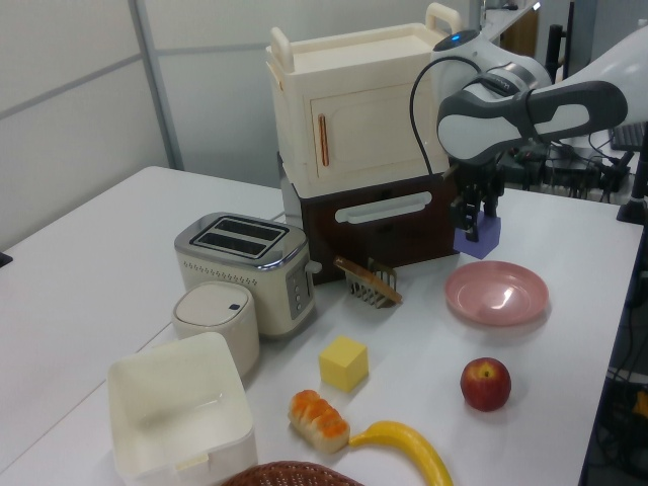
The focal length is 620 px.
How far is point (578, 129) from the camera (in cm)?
71.3
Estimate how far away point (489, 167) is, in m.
0.993
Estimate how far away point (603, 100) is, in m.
0.677
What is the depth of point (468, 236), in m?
1.083
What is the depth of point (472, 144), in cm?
81.2
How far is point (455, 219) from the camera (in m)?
1.047
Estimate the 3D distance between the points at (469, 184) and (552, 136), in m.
0.273
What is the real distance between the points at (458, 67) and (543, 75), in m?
0.116
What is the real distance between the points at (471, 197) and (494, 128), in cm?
25.9
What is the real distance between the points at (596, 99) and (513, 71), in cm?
18.1
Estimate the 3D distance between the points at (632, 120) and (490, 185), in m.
0.361
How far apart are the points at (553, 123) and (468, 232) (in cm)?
37.0
